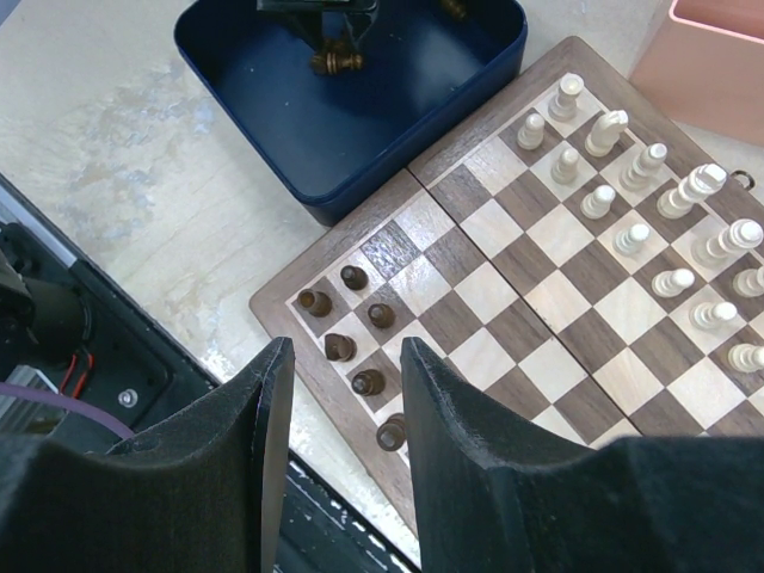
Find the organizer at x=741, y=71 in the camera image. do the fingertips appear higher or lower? In the camera image, the fingertips appear lower than the organizer at x=741, y=71.
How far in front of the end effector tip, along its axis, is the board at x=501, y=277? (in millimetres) I'd say 131 millimetres.
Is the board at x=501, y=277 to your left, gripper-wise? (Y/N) N
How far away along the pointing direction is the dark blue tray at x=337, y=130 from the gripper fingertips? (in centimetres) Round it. Estimated 26 centimetres.
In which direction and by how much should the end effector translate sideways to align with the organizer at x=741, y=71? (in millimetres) Close to 216 millimetres right.
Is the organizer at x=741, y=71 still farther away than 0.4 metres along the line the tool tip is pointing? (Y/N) N
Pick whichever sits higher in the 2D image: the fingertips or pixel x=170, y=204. Pixel x=170, y=204 is higher in the 2D image.
